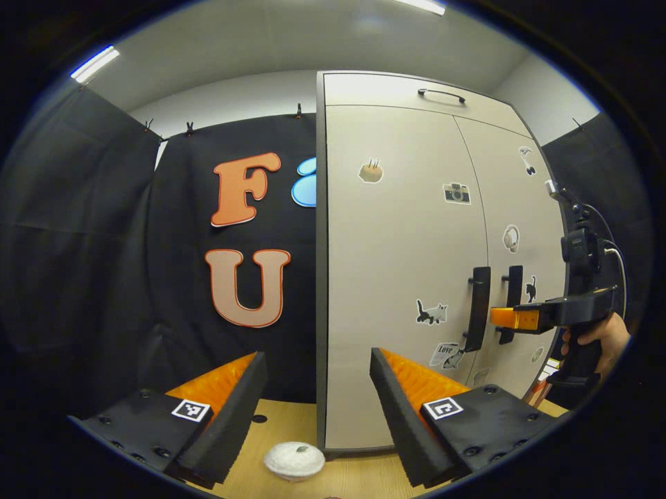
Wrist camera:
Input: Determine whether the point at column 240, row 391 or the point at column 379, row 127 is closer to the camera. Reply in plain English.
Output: Of the point at column 240, row 391 and the point at column 379, row 127, nearest the camera position is the point at column 240, row 391.
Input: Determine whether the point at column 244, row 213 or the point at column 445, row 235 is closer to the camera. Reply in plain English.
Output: Of the point at column 244, row 213 and the point at column 445, row 235, nearest the camera position is the point at column 445, row 235.
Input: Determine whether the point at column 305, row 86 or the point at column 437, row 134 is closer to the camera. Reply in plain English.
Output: Of the point at column 305, row 86 and the point at column 437, row 134, nearest the camera position is the point at column 437, row 134.
